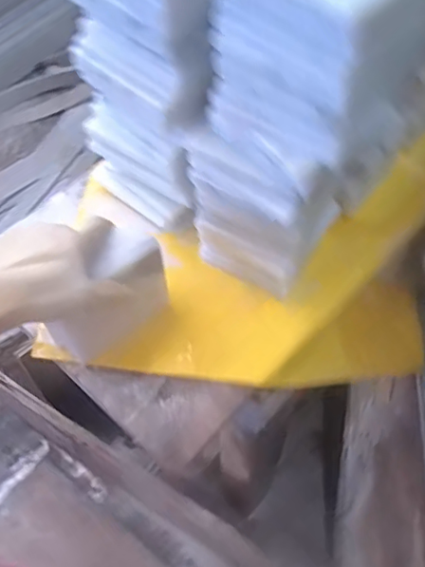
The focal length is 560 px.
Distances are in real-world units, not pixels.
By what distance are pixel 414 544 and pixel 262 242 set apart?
430 mm

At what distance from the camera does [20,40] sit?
146.7 centimetres

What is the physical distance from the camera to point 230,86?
0.397 meters

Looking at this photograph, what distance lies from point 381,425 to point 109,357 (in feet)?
1.588

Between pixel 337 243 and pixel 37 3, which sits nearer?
pixel 337 243

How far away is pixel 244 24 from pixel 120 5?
0.342 feet

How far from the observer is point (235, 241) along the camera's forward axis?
499 millimetres

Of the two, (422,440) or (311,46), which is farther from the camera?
(422,440)

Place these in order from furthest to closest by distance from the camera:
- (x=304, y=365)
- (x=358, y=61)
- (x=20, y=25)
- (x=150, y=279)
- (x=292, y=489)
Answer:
(x=20, y=25) → (x=292, y=489) → (x=304, y=365) → (x=150, y=279) → (x=358, y=61)

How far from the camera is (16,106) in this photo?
144.1cm

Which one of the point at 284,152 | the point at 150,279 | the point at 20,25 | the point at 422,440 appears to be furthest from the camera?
the point at 20,25

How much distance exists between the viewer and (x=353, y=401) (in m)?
1.005

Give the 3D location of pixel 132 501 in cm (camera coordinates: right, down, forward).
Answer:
(-16.6, 45.5, 118.1)

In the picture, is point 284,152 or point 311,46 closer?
point 311,46

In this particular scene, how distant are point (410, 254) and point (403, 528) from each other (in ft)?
1.167

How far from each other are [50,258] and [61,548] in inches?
37.09

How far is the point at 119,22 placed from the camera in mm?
416

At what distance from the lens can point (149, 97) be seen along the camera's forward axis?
43.8 centimetres

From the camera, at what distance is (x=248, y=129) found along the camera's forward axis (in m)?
0.408

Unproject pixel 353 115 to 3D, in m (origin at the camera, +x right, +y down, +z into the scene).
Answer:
(0.093, -0.111, 0.369)

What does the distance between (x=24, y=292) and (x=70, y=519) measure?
0.941 m

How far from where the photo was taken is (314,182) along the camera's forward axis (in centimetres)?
40.2

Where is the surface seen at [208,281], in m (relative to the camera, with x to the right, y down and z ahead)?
(-0.004, -0.002, 0.569)
